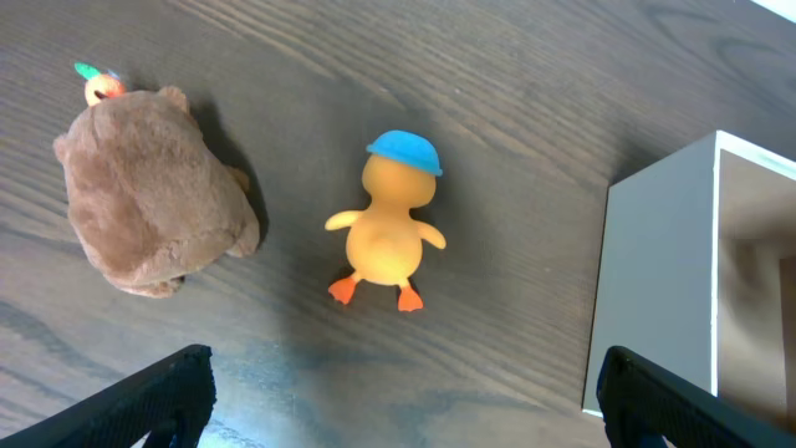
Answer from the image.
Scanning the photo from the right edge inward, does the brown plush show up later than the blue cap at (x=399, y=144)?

yes

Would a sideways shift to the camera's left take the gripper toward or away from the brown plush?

toward

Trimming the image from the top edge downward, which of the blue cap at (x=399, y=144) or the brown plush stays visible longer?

the brown plush

